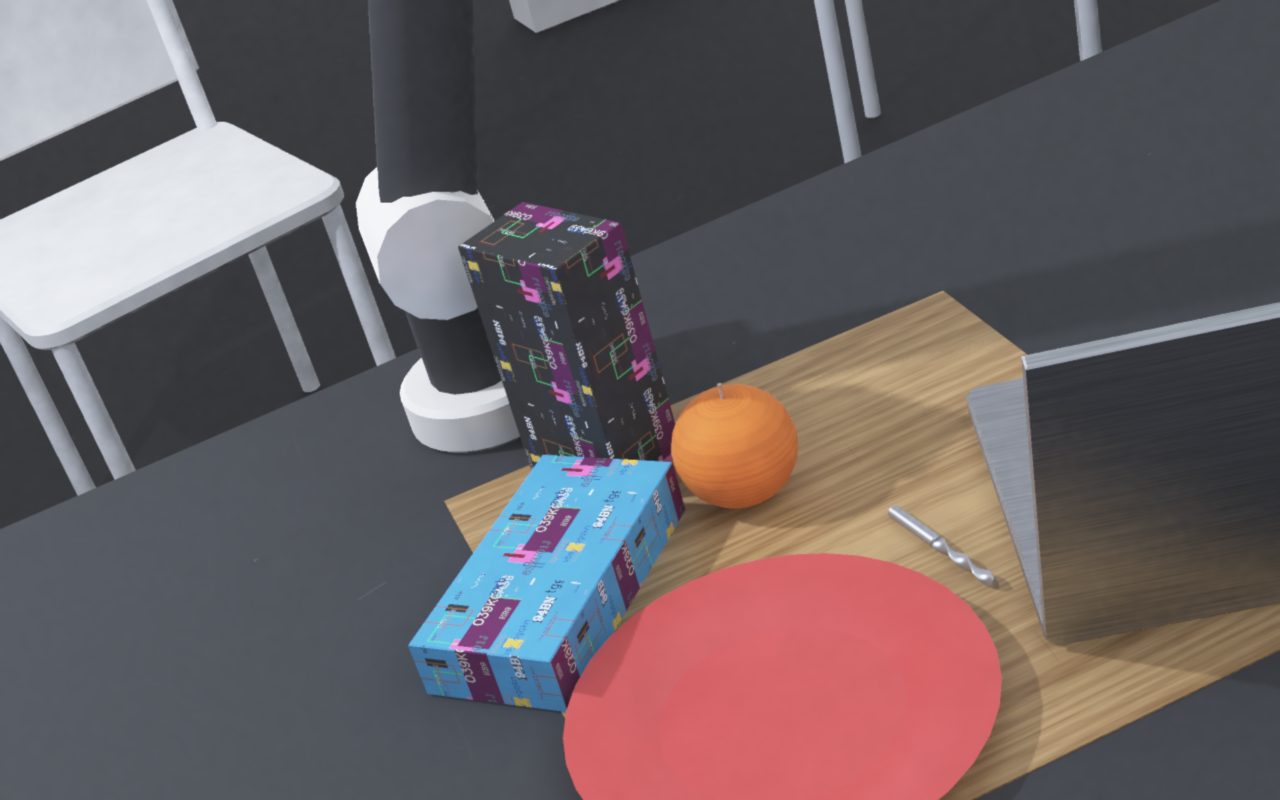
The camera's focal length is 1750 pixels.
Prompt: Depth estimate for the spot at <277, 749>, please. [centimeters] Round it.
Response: 97 centimetres

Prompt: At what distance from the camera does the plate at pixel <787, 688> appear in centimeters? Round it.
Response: 91 centimetres

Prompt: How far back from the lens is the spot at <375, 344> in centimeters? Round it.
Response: 237 centimetres

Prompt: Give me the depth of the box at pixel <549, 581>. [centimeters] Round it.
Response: 98 centimetres

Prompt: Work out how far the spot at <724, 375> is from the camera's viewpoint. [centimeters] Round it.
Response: 119 centimetres

